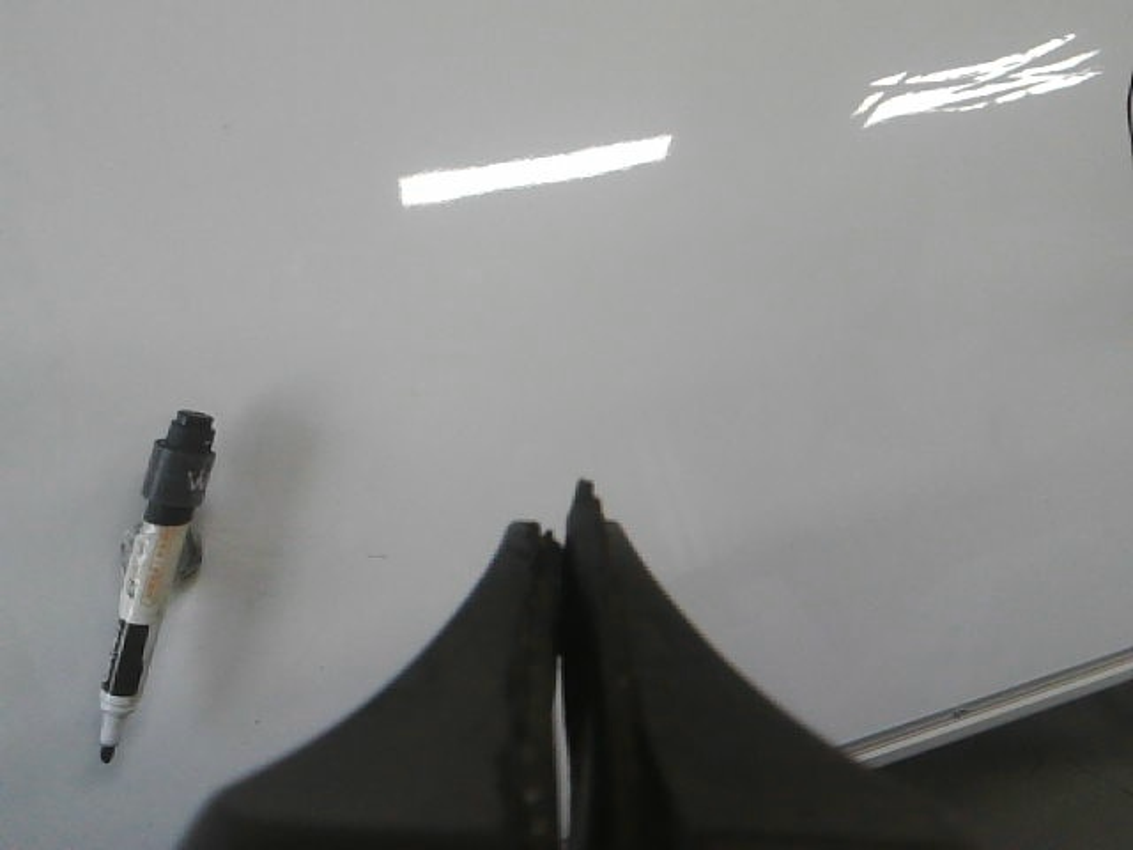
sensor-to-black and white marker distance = 32.3 centimetres
